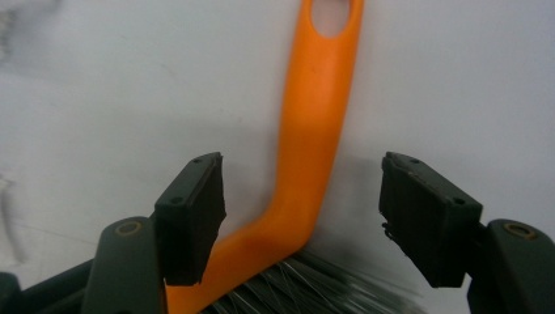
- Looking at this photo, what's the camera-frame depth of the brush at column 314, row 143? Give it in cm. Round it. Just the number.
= 10
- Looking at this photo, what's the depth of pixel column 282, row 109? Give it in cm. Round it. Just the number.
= 11
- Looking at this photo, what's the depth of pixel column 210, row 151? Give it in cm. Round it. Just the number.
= 12
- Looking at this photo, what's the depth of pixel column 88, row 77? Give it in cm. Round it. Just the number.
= 12
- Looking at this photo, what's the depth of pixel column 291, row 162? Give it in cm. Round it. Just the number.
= 11
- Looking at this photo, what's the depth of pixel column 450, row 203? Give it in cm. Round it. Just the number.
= 7
